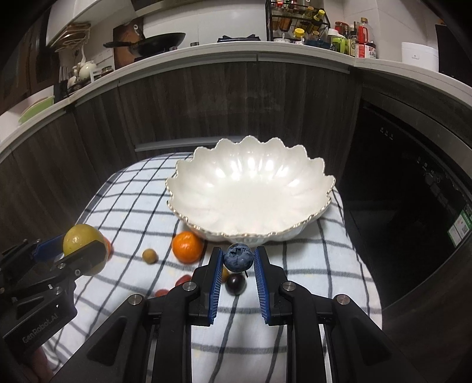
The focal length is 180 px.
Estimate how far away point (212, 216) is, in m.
0.31
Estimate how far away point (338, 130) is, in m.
0.64
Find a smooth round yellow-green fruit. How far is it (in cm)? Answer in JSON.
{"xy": [85, 236], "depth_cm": 11.0}
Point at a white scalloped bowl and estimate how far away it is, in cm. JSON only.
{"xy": [251, 192], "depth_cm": 35.6}
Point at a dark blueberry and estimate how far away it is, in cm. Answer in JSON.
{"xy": [235, 283], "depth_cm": 20.5}
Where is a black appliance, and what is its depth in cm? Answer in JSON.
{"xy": [392, 162], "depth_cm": 38.5}
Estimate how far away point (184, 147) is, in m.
0.75
